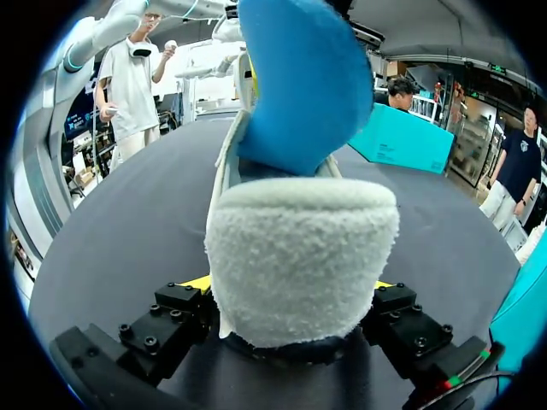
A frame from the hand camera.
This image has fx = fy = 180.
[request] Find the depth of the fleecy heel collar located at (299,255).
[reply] 4.6 centimeters.
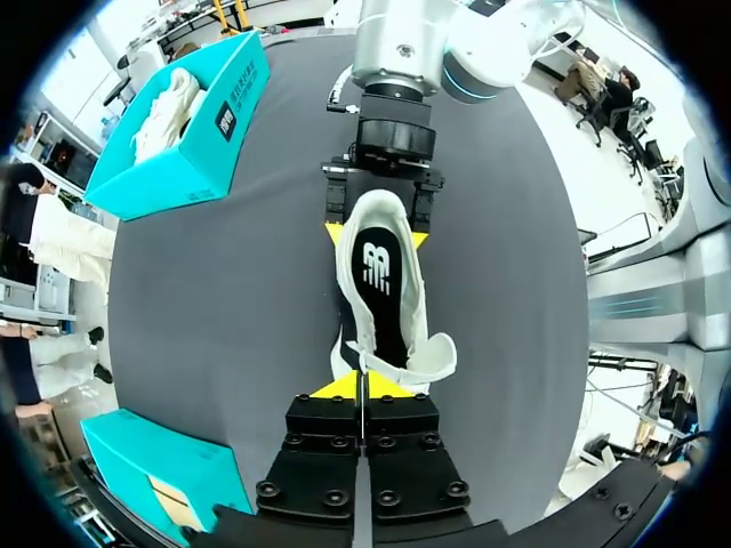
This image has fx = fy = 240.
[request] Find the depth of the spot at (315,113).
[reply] 35.5 centimeters.
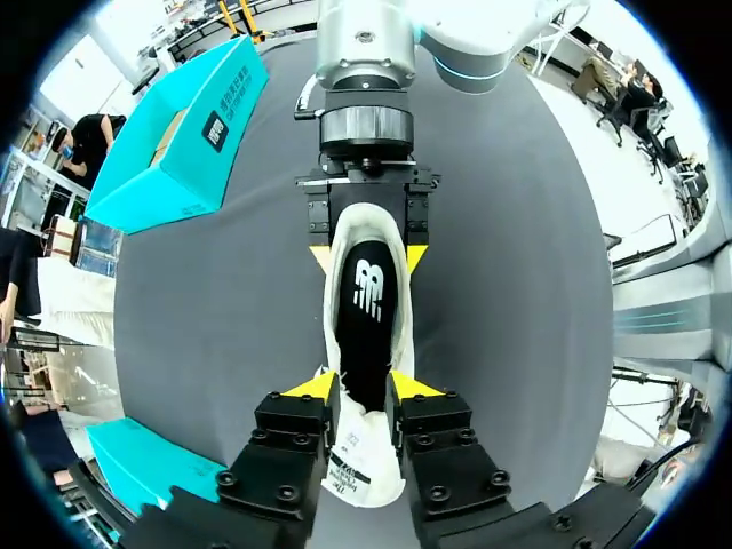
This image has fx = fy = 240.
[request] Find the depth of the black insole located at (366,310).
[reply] 23.9 centimeters.
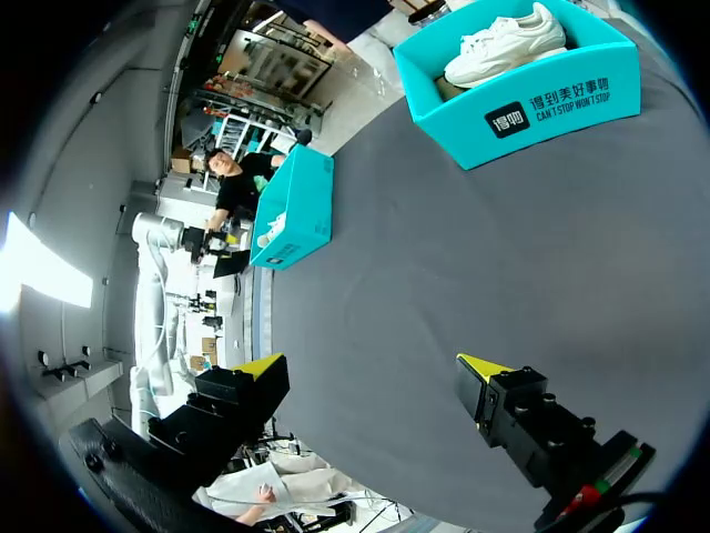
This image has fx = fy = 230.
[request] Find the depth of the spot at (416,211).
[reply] 41.4 centimeters.
